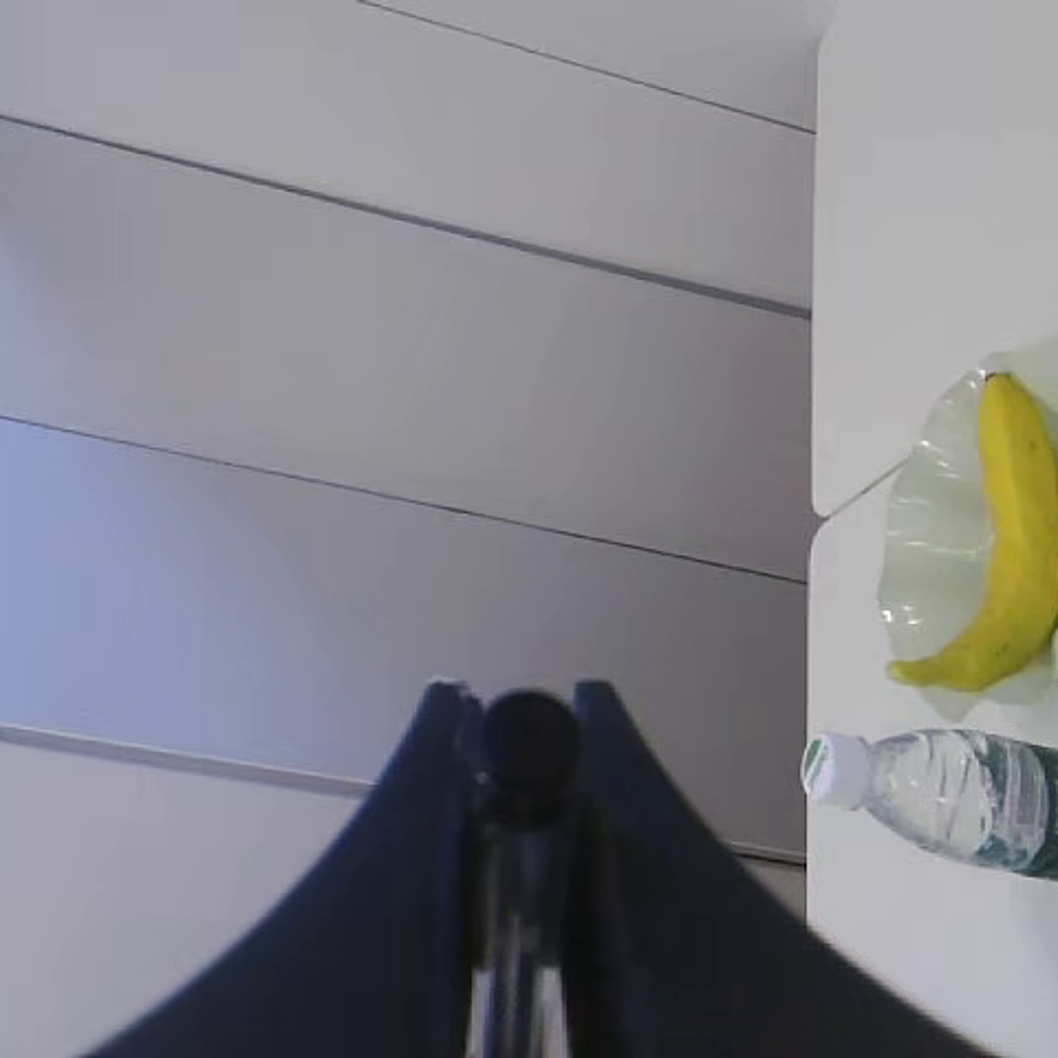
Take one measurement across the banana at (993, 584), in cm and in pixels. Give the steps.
Physical size: about 16.1 cm
Edges: (958, 689), (1046, 430)
Size in the image = sqrt((1046 - 958)^2 + (689 - 430)^2) = 274 px
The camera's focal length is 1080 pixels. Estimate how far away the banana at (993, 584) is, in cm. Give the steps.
Distance = focal length * physical size / size in the image = 1080 * 16.1 / 274 = 63.5 cm
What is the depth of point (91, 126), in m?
1.49
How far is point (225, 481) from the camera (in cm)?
139.8
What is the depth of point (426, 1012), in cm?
6.4
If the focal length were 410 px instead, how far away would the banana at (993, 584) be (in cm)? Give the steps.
Distance = focal length * physical size / size in the image = 410 * 16.1 / 274 = 24.1 cm
